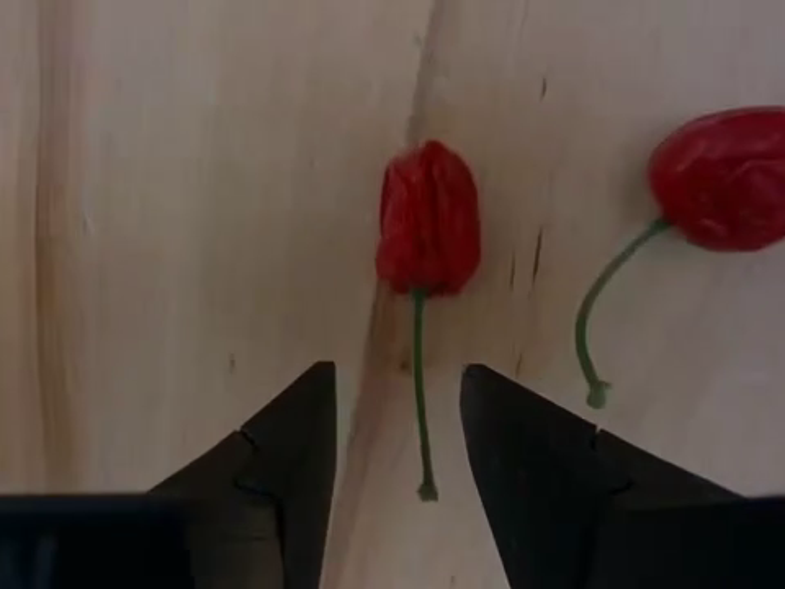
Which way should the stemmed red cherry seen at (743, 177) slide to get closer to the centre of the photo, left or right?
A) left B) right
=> A)
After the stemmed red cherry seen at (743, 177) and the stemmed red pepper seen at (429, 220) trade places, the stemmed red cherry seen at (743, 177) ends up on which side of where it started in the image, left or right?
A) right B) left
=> B)
